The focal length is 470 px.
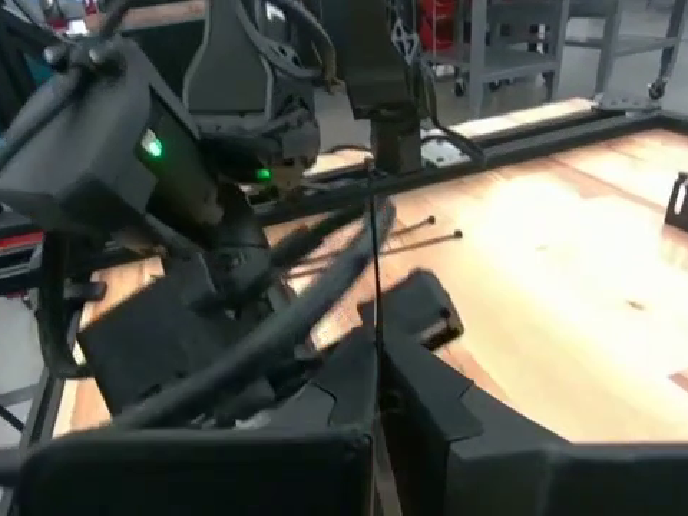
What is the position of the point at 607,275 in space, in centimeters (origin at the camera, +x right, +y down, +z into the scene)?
(20.5, 1.4, 36.6)

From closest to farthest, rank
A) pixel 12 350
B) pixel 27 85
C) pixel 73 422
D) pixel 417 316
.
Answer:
1. pixel 417 316
2. pixel 73 422
3. pixel 27 85
4. pixel 12 350

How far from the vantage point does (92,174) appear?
13.0 centimetres

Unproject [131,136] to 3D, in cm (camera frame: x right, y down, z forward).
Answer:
(-6.8, -3.8, 14.5)

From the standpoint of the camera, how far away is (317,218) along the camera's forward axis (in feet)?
1.670

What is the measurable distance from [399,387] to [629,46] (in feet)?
12.347

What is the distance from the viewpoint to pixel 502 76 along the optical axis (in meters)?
2.845

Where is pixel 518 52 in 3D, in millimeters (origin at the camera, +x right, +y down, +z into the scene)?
(1128, -1334, 3030)

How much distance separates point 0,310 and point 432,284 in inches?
85.14

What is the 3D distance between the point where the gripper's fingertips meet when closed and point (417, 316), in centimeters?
7.5

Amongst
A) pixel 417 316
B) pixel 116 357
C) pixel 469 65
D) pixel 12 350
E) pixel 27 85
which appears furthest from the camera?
pixel 469 65

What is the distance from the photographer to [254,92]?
0.260 m

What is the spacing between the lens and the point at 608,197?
0.477 m

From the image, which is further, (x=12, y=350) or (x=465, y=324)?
(x=12, y=350)

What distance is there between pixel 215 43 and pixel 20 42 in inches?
8.37

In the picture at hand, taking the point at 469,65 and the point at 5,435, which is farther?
the point at 469,65

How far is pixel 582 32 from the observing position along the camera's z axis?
10.259 feet

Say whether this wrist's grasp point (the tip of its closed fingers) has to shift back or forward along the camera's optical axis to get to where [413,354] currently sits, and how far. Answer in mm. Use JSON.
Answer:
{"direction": "back", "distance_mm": 22}

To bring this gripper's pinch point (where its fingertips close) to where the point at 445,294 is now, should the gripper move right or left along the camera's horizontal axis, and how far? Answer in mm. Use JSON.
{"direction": "right", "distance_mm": 33}

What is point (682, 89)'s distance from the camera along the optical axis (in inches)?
130.65

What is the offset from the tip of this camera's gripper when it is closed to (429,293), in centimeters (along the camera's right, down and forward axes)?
(2.6, -0.5, 7.2)

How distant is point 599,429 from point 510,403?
46 millimetres

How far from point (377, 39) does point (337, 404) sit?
429 millimetres

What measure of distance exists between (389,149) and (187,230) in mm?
389

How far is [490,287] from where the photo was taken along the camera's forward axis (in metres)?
0.371

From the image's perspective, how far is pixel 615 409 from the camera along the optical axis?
0.263 metres

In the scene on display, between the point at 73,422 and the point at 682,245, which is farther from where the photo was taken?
the point at 682,245
